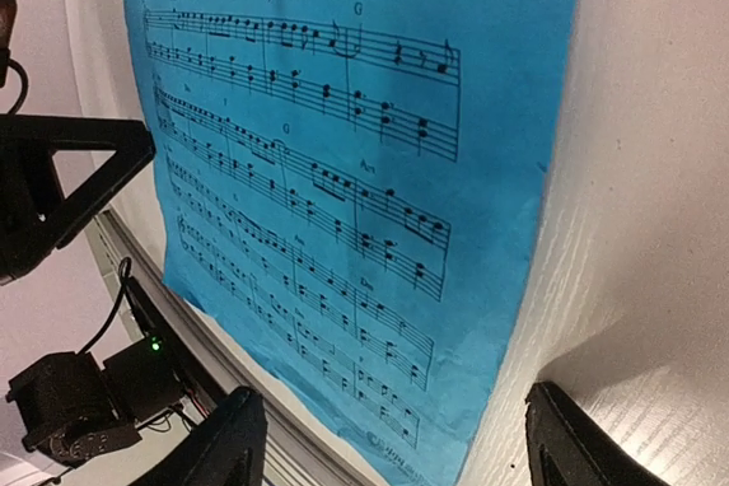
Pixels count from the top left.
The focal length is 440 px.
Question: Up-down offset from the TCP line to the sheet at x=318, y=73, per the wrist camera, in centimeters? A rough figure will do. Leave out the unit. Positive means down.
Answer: -7

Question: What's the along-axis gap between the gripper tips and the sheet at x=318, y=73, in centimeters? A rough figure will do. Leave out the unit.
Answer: 5

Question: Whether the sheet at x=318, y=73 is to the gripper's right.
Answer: No.

